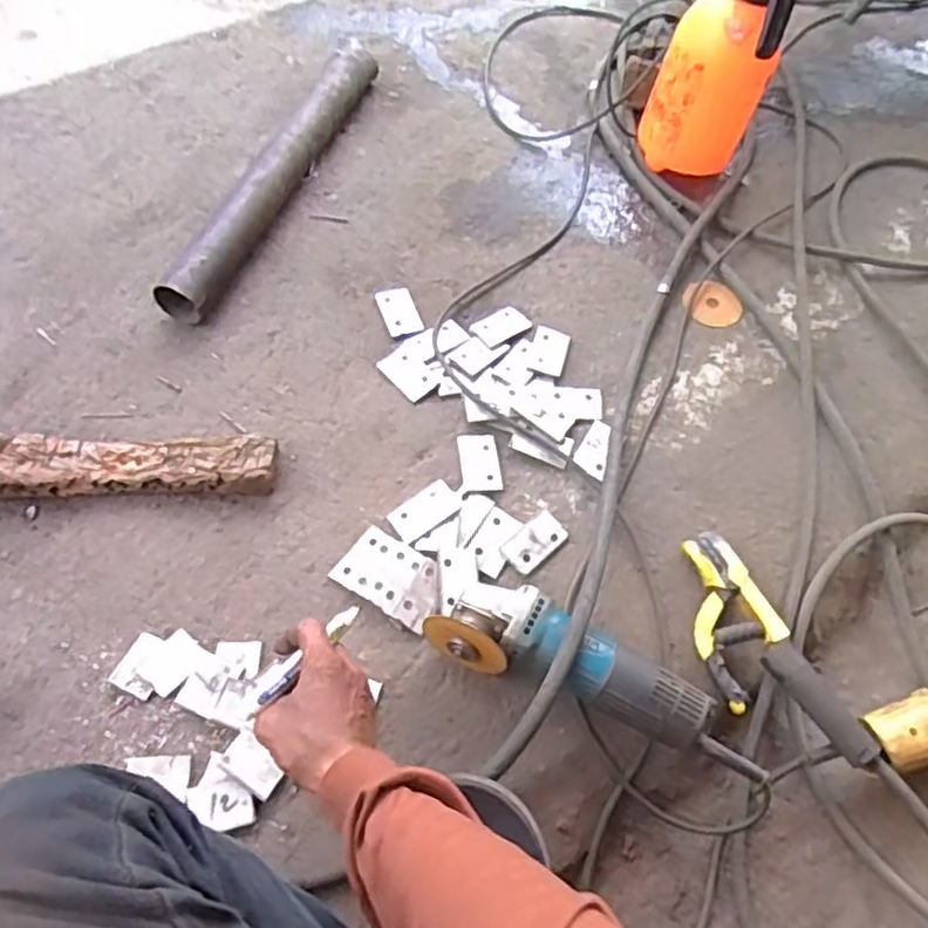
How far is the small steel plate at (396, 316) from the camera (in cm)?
92.3
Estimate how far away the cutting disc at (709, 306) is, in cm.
95.8
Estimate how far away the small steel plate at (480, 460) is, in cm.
81.4
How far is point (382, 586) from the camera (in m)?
0.738
